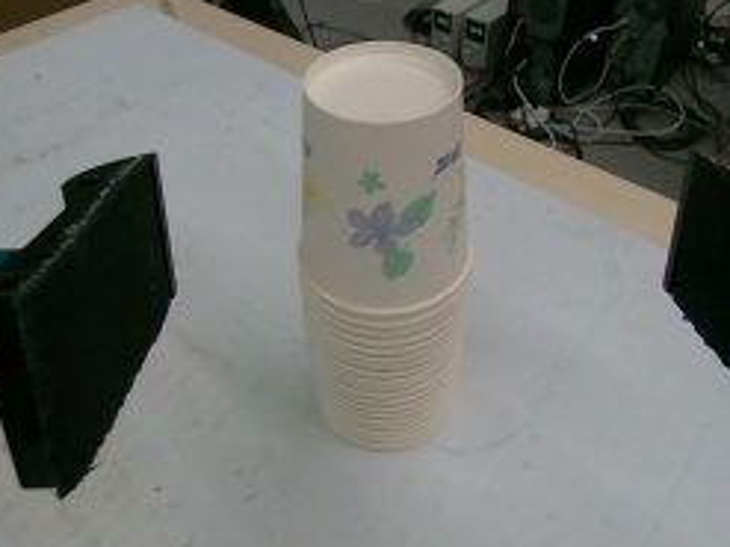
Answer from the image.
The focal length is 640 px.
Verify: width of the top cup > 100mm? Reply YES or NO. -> NO
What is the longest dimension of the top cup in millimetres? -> 95mm
